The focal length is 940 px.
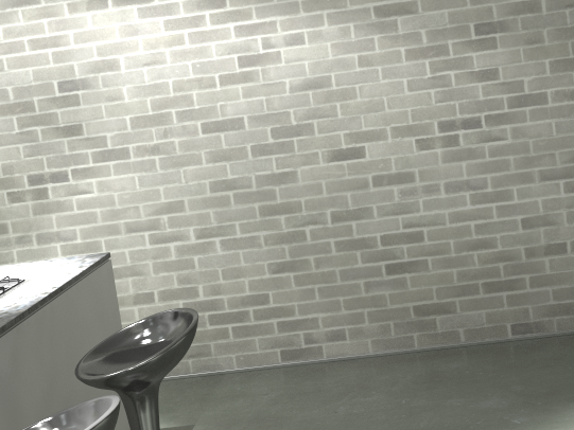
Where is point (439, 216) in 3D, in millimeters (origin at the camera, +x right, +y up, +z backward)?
(882, -9, -5405)

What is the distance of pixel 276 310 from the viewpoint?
5613 mm

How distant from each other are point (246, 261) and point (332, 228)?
21.5 inches

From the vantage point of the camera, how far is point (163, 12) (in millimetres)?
5389

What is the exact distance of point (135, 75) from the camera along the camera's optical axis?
5473 millimetres

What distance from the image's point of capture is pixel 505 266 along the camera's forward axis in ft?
17.7

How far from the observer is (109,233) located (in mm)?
5649

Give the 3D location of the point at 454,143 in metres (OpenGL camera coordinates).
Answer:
(0.96, 0.41, -5.32)

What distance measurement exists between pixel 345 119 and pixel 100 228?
1.59m

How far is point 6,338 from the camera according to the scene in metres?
3.42

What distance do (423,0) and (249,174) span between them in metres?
1.41

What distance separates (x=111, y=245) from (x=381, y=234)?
1594 mm

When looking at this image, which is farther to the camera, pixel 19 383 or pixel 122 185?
pixel 122 185

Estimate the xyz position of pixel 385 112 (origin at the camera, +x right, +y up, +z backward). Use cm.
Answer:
(56, 59, -534)

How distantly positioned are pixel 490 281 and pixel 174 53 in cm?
226

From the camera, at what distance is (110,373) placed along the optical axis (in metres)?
3.15

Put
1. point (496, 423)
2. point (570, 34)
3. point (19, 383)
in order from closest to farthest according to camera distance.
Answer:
point (19, 383)
point (496, 423)
point (570, 34)

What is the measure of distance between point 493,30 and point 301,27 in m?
1.09

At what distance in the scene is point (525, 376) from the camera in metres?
4.87

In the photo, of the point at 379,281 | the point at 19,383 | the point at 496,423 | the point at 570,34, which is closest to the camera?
the point at 19,383

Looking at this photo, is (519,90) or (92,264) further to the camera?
(519,90)

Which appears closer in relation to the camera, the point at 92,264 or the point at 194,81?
the point at 92,264

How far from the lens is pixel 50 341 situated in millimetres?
3797
